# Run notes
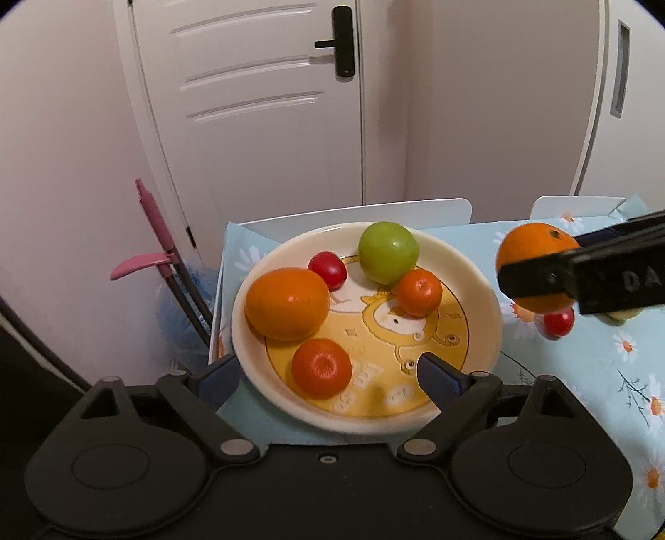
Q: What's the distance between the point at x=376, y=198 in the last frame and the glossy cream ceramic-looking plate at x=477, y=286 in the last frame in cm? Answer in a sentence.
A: I get 112.3 centimetres.
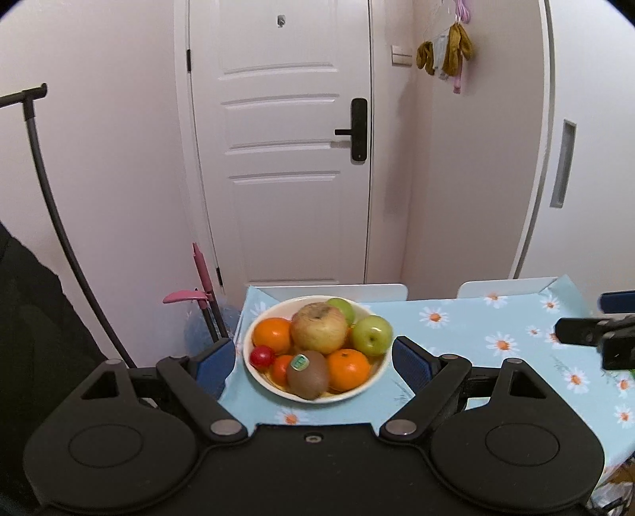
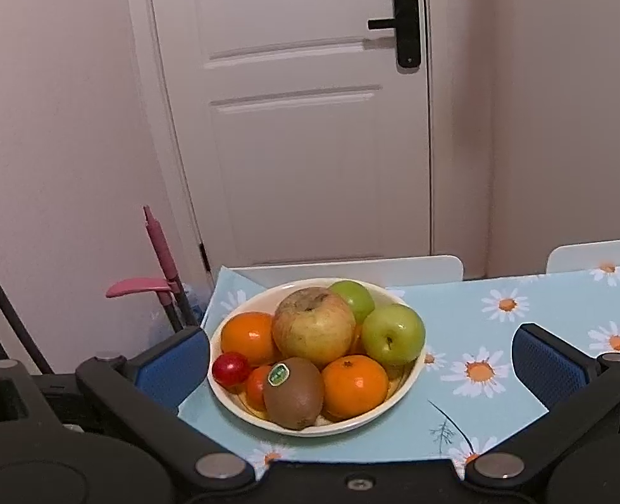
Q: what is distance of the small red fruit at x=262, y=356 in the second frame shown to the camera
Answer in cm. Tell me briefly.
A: Somewhere near 35.3 centimetres.
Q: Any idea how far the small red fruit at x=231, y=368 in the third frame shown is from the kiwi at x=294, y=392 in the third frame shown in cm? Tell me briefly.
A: Straight line: 7.5 centimetres.
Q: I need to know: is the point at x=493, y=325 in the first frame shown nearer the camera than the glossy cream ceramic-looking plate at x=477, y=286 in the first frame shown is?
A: Yes.
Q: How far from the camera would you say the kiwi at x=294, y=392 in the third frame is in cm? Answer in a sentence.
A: The kiwi at x=294, y=392 in the third frame sits about 34.1 centimetres away.
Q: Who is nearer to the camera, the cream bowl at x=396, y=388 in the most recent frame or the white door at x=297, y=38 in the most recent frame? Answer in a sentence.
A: It's the cream bowl.
